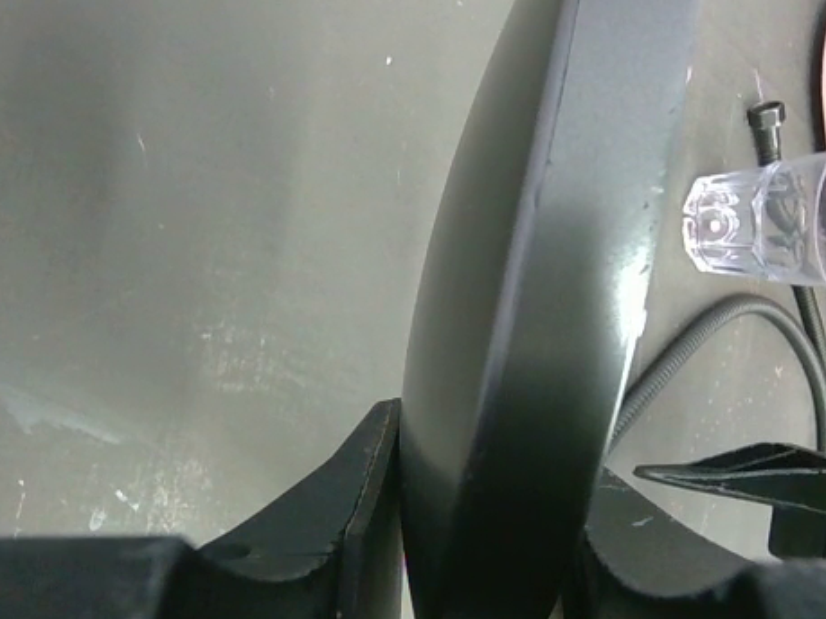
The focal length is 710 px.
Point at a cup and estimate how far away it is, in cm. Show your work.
Location: (785, 220)
Edges: (769, 279), (782, 161)
Span in pixels = sqrt((782 - 769)**2 + (279 - 161)**2) = 119 px
Actual span ~ 7.2 cm
Distance = focal length * actual span / span in pixels = 710 * 7.2 / 119 = 43.0 cm
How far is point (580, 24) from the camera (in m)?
0.075
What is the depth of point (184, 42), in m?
0.242
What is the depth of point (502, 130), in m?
0.088
